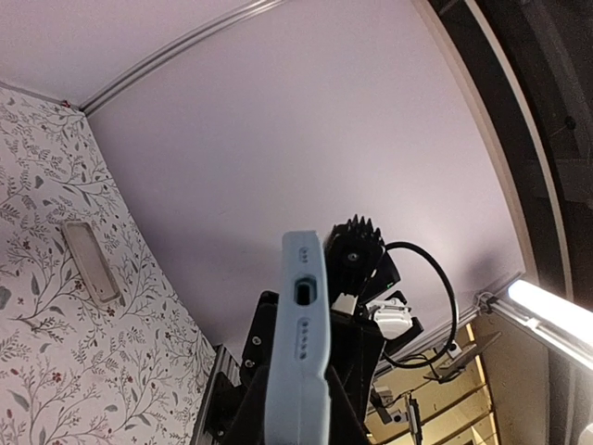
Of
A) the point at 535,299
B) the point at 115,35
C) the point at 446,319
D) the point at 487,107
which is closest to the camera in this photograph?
the point at 115,35

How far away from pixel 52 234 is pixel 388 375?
894mm

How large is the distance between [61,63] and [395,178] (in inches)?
32.02

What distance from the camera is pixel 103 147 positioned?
0.705 meters

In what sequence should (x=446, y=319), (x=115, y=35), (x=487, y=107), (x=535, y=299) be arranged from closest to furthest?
(x=115, y=35)
(x=535, y=299)
(x=446, y=319)
(x=487, y=107)

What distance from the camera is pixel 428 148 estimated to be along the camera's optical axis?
0.771 m

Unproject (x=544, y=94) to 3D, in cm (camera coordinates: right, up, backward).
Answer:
(185.3, 91.7, -170.3)

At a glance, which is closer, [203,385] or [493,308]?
[203,385]

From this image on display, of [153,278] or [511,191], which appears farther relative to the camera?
[511,191]

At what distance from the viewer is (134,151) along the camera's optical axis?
0.715m

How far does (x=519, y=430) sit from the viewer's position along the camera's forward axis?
3.292m

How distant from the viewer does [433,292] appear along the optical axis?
82.0 centimetres

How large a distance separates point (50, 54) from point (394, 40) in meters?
0.807

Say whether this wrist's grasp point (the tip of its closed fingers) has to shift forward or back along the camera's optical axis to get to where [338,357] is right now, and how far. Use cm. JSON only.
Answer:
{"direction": "forward", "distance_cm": 12.0}

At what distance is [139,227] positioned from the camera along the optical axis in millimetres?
736

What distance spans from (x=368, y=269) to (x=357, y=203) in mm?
573

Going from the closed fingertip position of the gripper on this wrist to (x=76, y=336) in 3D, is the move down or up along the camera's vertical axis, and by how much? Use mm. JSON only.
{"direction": "down", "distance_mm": 111}

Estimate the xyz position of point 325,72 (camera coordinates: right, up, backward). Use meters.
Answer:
(0.080, 0.362, -0.728)

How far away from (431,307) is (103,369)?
813 millimetres

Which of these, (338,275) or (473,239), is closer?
(338,275)

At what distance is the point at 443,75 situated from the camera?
29.51 inches

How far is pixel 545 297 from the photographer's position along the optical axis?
57.9 centimetres

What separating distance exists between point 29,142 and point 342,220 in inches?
27.55

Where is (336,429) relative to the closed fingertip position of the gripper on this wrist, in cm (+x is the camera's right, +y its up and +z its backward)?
(0.9, 0.4, 3.3)

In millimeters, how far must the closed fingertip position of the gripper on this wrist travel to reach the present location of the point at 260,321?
129

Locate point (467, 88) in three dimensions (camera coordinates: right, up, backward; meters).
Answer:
(1.444, 1.077, -2.207)

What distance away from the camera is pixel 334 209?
77.0 centimetres
